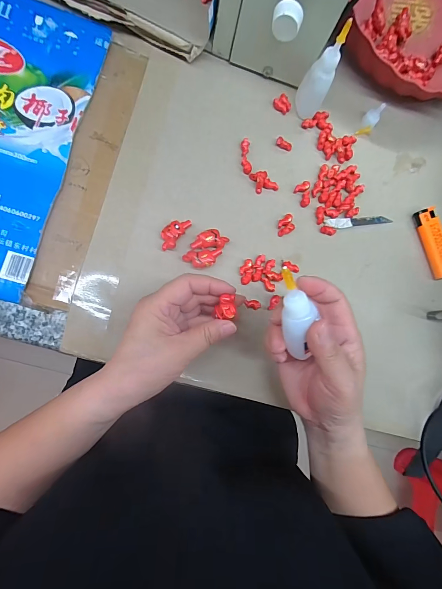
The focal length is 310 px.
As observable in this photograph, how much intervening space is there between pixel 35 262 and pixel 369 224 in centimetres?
35.2

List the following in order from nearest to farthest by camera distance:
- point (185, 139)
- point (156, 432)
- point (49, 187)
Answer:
point (156, 432) < point (49, 187) < point (185, 139)

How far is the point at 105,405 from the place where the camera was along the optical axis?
0.789 ft

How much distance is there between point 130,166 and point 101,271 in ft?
0.363

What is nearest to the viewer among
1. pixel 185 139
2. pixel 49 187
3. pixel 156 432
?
pixel 156 432

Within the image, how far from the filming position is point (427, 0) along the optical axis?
411 millimetres

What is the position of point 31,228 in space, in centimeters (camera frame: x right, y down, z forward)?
(-17.8, -6.0, 29.8)

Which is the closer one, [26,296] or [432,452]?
[26,296]

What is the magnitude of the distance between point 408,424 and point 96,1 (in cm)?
53.6

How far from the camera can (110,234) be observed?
0.314 m

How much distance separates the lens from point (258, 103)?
362mm

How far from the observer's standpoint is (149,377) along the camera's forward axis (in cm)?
23.2

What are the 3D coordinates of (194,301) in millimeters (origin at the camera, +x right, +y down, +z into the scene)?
(-22, 7, 266)

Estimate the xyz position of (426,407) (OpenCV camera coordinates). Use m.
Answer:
(0.229, 0.128, 0.341)

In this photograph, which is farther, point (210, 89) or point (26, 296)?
point (210, 89)

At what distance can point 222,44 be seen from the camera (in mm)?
349

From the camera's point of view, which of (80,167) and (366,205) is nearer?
(80,167)

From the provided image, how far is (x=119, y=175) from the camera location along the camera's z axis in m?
0.323

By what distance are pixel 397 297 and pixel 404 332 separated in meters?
0.041

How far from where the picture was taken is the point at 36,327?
294 mm

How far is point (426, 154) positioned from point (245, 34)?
243 mm

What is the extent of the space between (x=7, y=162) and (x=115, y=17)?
178 millimetres

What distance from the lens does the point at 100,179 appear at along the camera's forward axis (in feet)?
1.048
